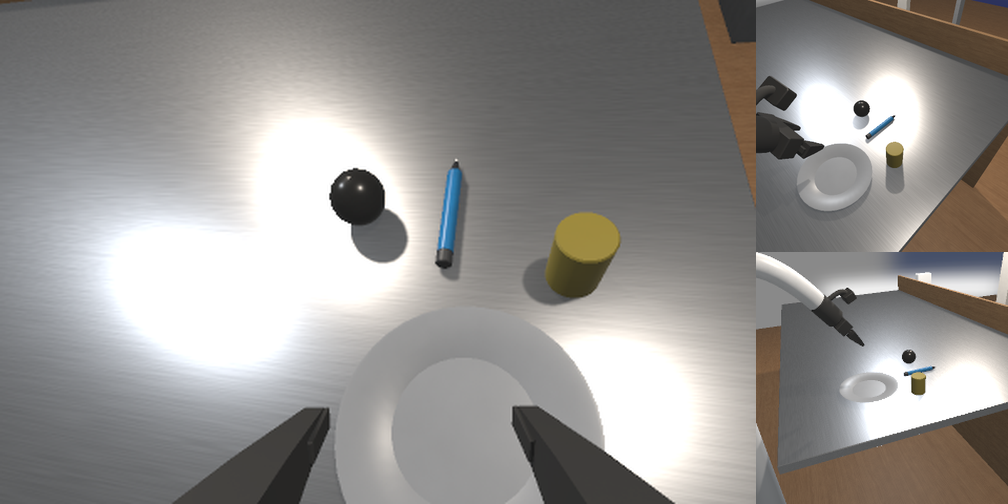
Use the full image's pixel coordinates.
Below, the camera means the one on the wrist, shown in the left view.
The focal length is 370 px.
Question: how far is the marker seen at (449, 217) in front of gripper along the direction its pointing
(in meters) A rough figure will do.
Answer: Approximately 0.28 meters

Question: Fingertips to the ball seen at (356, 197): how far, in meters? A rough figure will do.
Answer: Approximately 0.29 meters

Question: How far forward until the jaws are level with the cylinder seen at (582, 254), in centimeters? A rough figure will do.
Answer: Approximately 17 centimeters

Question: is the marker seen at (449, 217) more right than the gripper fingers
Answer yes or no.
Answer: Yes

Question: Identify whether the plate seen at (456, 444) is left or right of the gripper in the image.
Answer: Right

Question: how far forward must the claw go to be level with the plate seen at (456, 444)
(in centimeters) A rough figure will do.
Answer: Approximately 15 centimeters

